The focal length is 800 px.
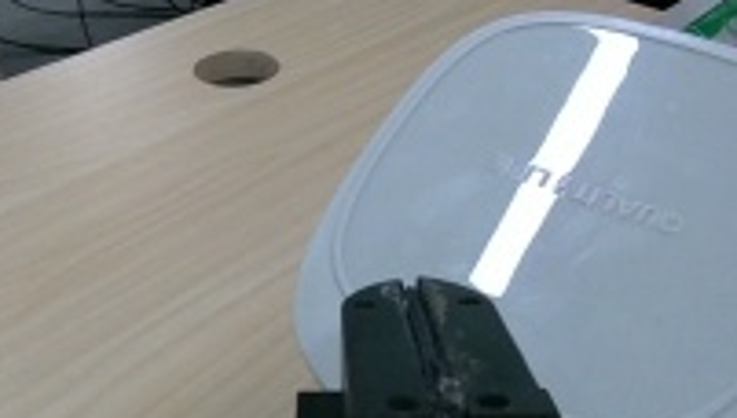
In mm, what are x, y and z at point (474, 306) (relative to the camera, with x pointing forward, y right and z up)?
(102, 14, -13)

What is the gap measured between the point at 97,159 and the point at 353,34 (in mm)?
199

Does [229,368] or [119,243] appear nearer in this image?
[229,368]

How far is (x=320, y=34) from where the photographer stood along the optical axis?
0.513m

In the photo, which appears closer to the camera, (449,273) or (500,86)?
(449,273)

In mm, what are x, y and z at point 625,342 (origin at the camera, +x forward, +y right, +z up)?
(102, 33, -17)

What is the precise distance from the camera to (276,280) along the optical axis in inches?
12.18

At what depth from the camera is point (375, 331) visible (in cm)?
9.5

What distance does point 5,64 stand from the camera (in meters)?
1.829

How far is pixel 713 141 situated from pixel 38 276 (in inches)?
10.23

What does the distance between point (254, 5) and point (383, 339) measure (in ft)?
1.610

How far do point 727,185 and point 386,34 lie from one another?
0.415 meters

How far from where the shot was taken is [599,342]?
103 mm

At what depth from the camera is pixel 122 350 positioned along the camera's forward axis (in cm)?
27.4

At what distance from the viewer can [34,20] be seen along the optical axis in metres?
1.872

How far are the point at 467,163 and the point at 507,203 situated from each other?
13 millimetres

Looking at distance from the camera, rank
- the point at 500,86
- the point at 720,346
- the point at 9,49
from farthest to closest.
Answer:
1. the point at 9,49
2. the point at 500,86
3. the point at 720,346

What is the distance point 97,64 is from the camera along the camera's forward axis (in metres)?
0.468

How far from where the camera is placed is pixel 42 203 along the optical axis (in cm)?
34.8

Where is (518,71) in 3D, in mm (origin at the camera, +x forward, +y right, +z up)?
(150, 27, 25)

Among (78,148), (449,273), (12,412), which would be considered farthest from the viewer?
(78,148)

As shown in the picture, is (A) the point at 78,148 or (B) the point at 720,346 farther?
(A) the point at 78,148

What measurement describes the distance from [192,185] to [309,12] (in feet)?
0.720
